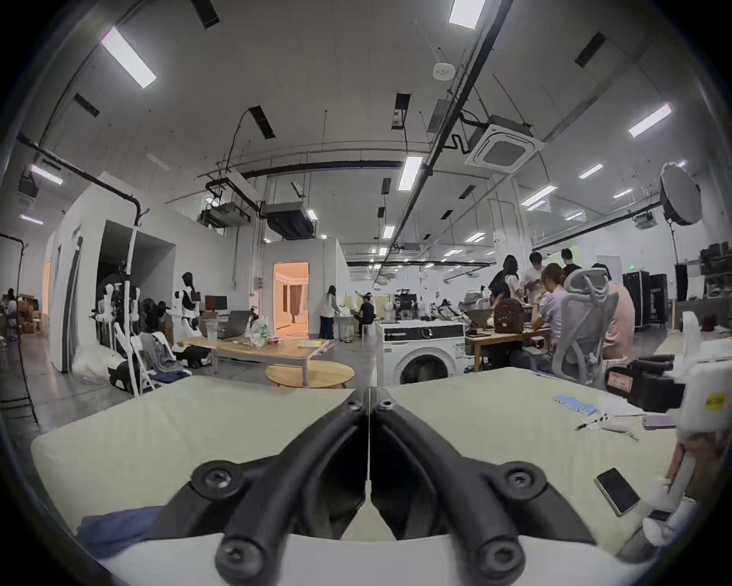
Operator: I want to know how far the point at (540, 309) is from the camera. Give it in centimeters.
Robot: 125.0 centimeters
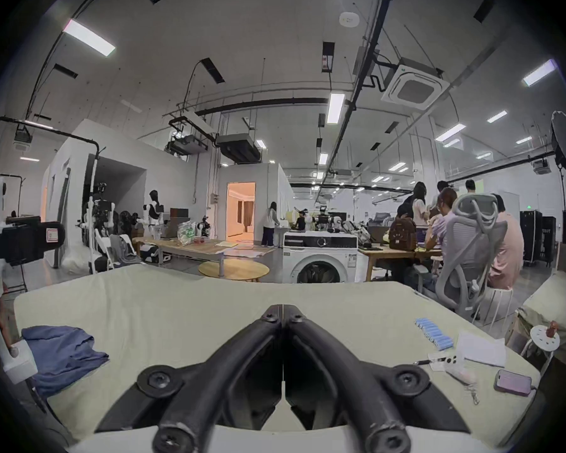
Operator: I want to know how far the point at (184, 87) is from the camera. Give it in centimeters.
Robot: 393.2 centimeters
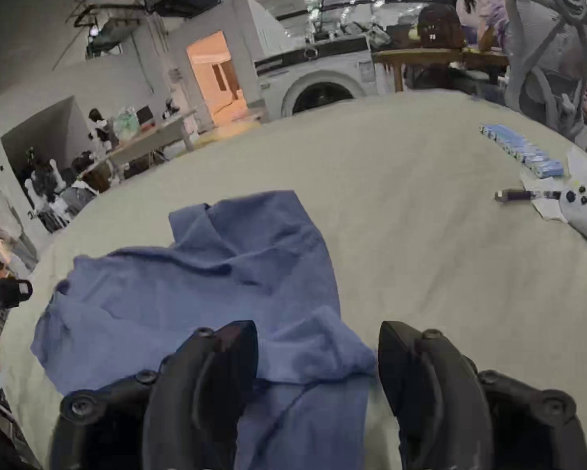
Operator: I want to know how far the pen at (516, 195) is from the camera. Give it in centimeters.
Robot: 17.7 centimeters
